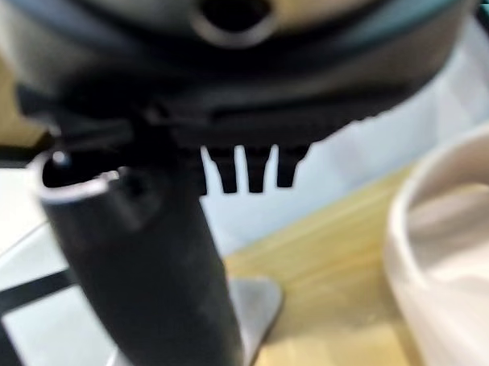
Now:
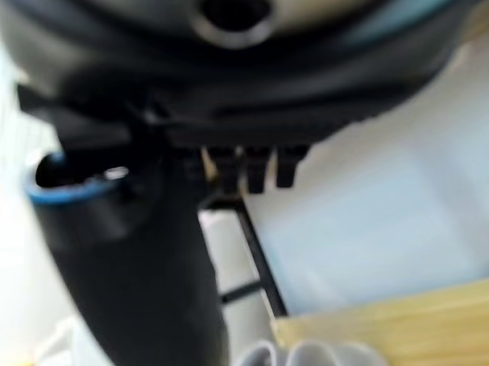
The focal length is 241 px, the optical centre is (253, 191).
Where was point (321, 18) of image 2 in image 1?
on the gripper
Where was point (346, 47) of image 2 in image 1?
on the gripper
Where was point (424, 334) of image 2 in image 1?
[300, 261]
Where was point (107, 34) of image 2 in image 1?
on the gripper
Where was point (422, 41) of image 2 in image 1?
on the gripper
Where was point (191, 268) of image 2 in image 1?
on the gripper
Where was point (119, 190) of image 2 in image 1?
on the gripper
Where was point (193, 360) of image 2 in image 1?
on the gripper
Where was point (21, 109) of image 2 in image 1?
on the gripper
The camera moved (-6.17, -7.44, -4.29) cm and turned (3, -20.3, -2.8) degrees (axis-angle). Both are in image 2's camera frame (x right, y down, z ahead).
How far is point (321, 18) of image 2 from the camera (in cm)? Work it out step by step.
Same point in image 1: it moves with the camera, so can't triangulate
Depth by eye ≈ 4.3 cm
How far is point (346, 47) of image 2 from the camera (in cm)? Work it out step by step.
Same point in image 1: it moves with the camera, so can't triangulate
Depth by eye ≈ 4.4 cm
